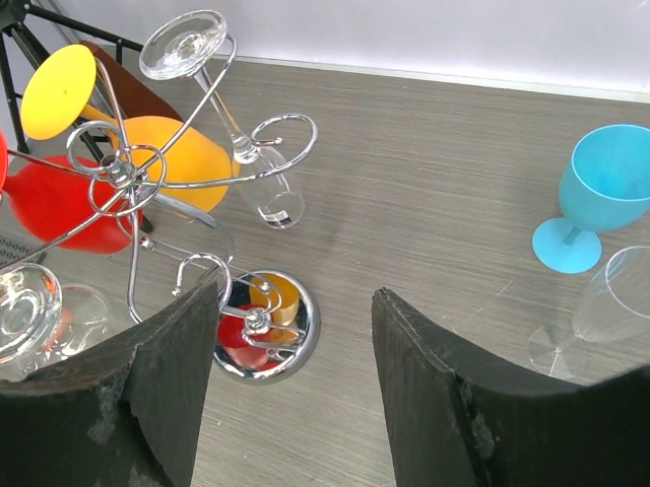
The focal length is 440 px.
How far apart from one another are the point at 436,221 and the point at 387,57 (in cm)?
31.2

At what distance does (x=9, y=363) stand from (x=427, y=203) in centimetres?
50.6

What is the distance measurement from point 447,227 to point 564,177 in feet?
0.559

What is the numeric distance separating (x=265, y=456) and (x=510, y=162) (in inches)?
19.30

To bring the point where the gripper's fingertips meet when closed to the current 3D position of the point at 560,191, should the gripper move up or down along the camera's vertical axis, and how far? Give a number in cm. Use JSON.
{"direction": "up", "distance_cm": 6.9}

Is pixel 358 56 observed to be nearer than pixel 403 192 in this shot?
No

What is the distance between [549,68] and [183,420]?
2.359 feet

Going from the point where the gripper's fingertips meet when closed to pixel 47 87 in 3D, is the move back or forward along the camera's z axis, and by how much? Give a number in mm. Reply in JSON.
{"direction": "forward", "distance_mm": 158}

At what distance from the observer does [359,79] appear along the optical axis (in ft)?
2.402

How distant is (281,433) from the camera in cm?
49.7

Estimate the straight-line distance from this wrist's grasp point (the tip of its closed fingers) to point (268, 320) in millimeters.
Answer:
402

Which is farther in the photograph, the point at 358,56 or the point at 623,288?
the point at 358,56

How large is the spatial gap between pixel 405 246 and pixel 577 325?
0.231 meters

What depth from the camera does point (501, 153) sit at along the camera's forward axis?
62.2cm

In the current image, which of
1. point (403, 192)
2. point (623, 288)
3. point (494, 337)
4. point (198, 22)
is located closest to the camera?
point (198, 22)

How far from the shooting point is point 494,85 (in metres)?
0.679

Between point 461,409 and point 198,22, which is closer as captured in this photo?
point 461,409

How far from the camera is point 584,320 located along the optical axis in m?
0.370

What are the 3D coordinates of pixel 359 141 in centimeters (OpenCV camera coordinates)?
(5.1, -15.5, 67.2)

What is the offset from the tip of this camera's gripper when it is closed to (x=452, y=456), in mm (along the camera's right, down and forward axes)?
(32, 17, -78)

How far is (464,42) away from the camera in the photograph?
0.658 metres

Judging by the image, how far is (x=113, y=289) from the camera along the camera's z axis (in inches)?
24.44

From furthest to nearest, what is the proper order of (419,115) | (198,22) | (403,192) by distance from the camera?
(419,115)
(403,192)
(198,22)

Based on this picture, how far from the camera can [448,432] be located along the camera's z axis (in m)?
0.073

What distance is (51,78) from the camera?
12.16 inches

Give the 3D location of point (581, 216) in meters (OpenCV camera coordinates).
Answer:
(0.246, -0.026, 0.434)

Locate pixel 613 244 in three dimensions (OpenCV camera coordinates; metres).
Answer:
(0.343, 0.001, 0.539)
